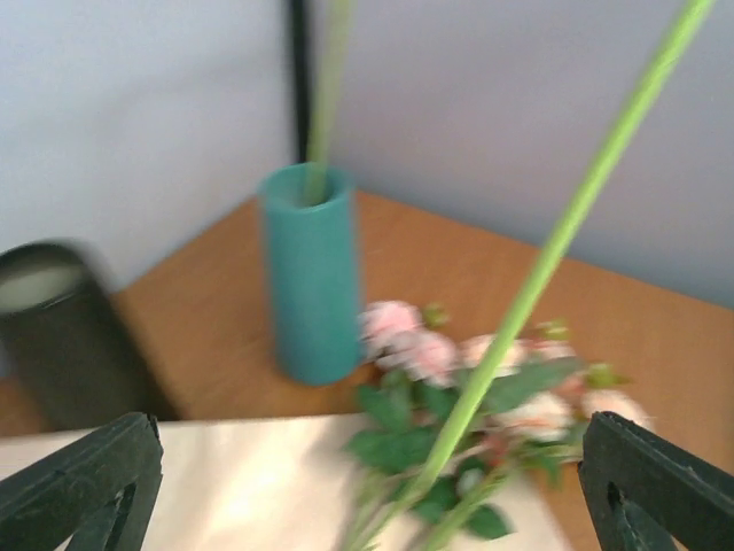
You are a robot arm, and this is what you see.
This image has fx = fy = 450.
**Question:** Find the true width of the green leaf located at (x=516, y=389). Tell me briefly.
**Answer:** Width-wise, the green leaf located at (x=516, y=389) comes in at 0.026 metres.

**Question:** distance camera the green leaf located at (x=516, y=389)
Tell me briefly.
**Answer:** Along the camera's viewing axis, the green leaf located at (x=516, y=389) is 0.400 metres out.

